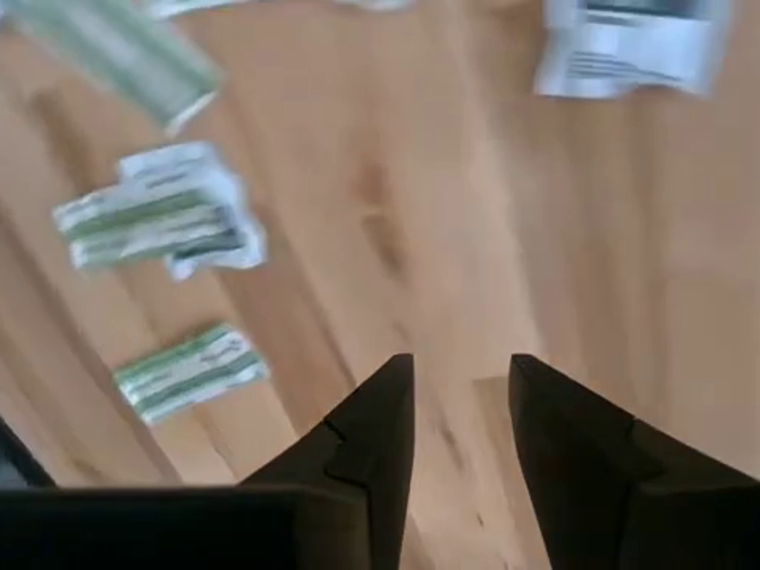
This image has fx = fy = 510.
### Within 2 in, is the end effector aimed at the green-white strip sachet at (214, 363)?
Nope

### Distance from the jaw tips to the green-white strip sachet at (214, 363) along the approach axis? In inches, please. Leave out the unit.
4.9

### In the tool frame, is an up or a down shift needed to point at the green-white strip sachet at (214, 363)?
down

